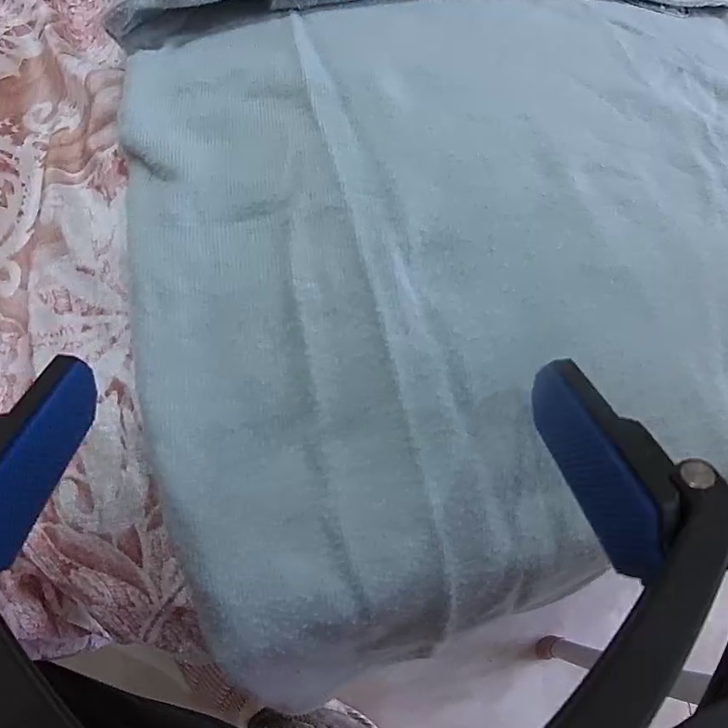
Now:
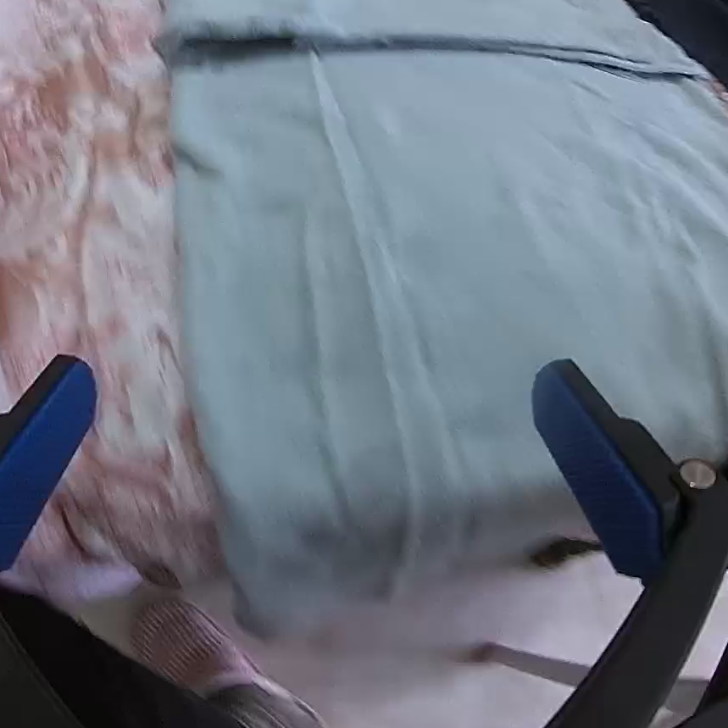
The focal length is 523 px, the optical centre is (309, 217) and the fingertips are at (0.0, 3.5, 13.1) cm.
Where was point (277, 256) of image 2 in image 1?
[254, 275]
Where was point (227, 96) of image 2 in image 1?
[188, 74]
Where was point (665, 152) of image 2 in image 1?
[727, 98]
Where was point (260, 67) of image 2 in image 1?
[229, 36]
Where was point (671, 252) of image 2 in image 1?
out of view
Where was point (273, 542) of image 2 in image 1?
[263, 637]
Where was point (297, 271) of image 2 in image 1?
[281, 294]
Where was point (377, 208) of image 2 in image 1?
[384, 202]
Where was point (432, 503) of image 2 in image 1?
[474, 581]
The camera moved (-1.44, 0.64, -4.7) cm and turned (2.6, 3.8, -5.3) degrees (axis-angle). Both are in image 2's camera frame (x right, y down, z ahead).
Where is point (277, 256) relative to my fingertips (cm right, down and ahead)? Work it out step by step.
Same point in image 1: (254, 275)
Lens distortion: small
With the camera's turn undone = (254, 275) rotated by (-2.6, -3.8, 5.3) degrees = (212, 293)
Parallax in x = 212 − 277 = -65 px
Pixels from centre = 212 − 309 = -97 px
Depth = (focal length × move right − pixels from centre × move ahead) / parallax = (523 × (-1.44) − (-97) × (-4.7)) / (-65) = (-753.12 − 455.9) / (-65) = -1209.02 / (-65) = 18.6 cm
Right of the camera = (x − centre x) × depth / focal length = (277 − 309) × 18.6 / 523 = -1.1 cm
Down from the camera = (y − centre y) × depth / focal length = (256 − 217) × 18.6 / 523 = 1.4 cm
From the fingertips = (right, down, depth) − fingertips = (-1.1, 1.4, 18.6) − (0.0, 3.5, 13.1) = (-1.1, -2.1, 5.5) cm
Between the fingers? no
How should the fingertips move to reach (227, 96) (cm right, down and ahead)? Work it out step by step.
Same point in image 1: (188, 74)
Lens distortion: small
With the camera's turn undone = (188, 74) rotated by (-2.6, -3.8, 5.3) degrees = (165, 85)
Parallax in x = 165 − 227 = -62 px
Pixels from centre = 165 − 309 = -144 px
Depth = (focal length × move right − pixels from centre × move ahead) / parallax = (523 × (-1.44) − (-144) × (-4.7)) / (-62) = (-753.12 − 676.8) / (-62) = -1429.92 / (-62) = 23.1 cm
Right of the camera ≈ -3.7 cm
Down from the camera ≈ -5.5 cm
From the fingertips = (right, down, depth) − fingertips = (-3.7, -5.5, 23.1) − (0.0, 3.5, 13.1) = (-3.7, -9.0, 10.0) cm
Between the fingers? no
